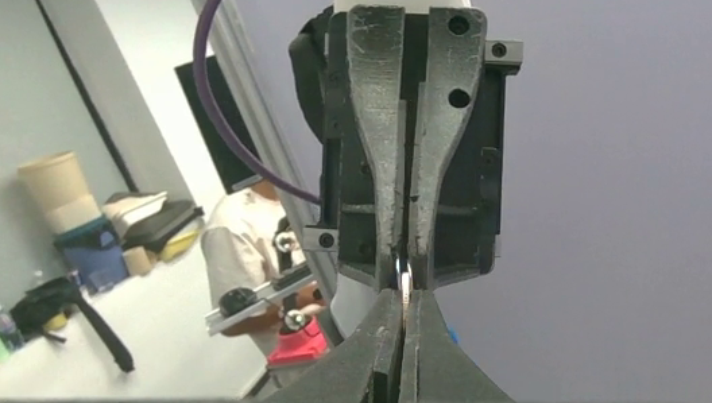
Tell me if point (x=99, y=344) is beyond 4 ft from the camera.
yes
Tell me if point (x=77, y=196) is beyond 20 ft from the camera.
no
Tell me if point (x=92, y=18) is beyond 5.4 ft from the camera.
yes
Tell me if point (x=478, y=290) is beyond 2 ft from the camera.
yes
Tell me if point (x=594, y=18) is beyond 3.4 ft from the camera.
no
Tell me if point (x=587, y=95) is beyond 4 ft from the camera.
no
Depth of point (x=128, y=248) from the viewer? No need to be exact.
Roughly 10 ft.
